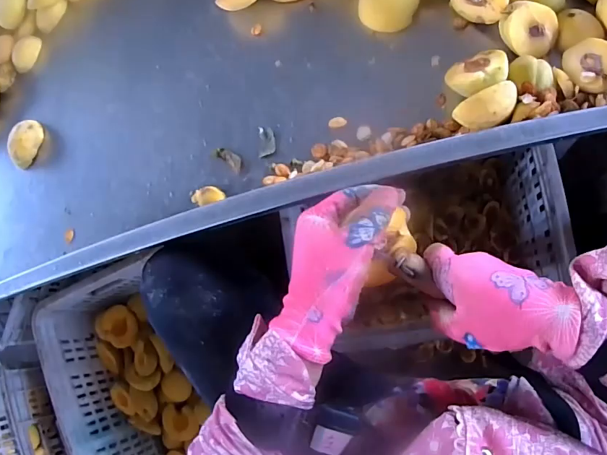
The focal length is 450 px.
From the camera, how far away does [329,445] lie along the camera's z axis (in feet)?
0.989

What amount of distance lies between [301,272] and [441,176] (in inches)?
21.30

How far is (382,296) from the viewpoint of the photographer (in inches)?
28.00

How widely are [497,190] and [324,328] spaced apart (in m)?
0.544

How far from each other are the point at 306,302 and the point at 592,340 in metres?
0.196

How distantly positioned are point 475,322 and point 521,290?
40 millimetres

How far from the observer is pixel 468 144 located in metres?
0.366

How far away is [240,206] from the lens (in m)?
0.424

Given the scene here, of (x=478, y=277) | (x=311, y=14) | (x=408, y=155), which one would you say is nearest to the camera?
(x=478, y=277)

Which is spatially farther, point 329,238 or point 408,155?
point 408,155

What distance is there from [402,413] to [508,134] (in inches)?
10.41

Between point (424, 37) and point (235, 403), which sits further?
point (424, 37)

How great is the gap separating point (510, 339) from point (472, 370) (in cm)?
45.3

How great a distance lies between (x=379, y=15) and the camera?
44.2 cm

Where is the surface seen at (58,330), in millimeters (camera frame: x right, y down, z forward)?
(-490, 190, 763)

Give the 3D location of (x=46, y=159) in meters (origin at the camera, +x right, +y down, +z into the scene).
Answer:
(-0.410, -0.107, 0.609)

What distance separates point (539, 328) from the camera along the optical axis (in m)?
0.256

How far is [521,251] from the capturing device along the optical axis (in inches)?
26.66

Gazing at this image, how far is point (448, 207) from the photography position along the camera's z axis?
73.1 centimetres

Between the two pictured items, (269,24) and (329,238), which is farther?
(269,24)

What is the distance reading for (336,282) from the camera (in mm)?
302

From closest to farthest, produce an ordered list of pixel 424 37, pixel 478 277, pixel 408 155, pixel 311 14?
pixel 478 277, pixel 408 155, pixel 424 37, pixel 311 14

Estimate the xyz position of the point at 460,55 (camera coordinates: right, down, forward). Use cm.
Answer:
(16.2, -18.9, 43.3)
